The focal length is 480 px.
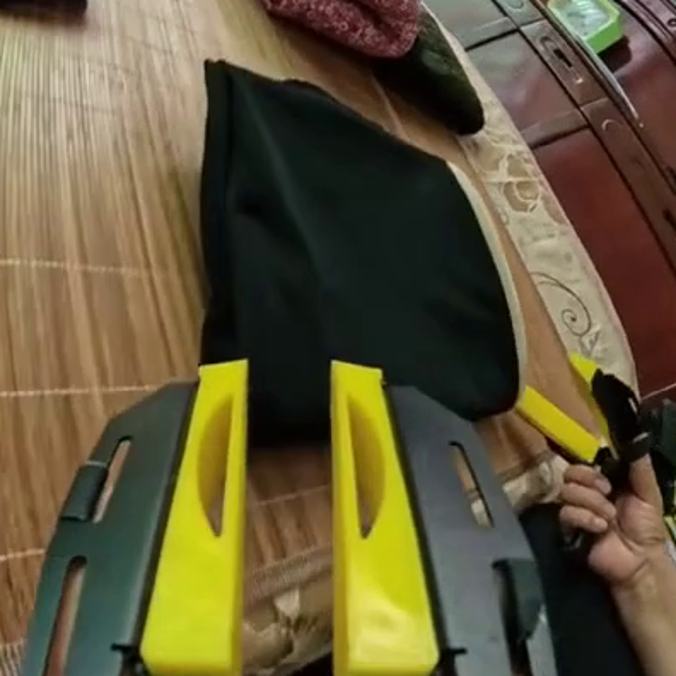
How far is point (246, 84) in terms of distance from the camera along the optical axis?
331 millimetres

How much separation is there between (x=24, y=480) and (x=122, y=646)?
0.504 feet

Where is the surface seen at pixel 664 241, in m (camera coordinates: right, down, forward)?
(0.707, -0.217, 0.909)

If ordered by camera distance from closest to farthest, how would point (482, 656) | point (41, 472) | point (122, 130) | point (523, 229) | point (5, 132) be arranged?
point (482, 656) → point (41, 472) → point (5, 132) → point (122, 130) → point (523, 229)

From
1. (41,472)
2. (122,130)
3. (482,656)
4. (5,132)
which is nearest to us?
(482,656)

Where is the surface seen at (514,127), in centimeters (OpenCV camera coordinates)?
(41.4, -48.9, 103.6)

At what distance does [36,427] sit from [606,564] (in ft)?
1.58

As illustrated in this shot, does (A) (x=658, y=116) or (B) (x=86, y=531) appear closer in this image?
(B) (x=86, y=531)

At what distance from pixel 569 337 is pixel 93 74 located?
2.760 ft

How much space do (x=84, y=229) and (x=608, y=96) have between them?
121.8 centimetres

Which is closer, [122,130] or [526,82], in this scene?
[122,130]

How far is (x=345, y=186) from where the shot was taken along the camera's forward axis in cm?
38.6

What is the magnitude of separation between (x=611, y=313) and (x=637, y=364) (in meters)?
0.12

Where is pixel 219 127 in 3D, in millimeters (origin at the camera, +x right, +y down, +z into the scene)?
(-76, -142, 301)

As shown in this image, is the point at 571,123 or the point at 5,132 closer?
the point at 5,132

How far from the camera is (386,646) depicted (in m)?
0.06

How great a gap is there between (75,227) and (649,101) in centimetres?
134.3

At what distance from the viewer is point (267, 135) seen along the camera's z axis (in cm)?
32.4

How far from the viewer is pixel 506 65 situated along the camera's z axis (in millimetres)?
1112

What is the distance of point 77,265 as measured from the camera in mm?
238

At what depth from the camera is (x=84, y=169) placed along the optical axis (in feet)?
0.89

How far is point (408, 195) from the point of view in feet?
1.45

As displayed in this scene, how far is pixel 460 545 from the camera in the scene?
0.08 meters
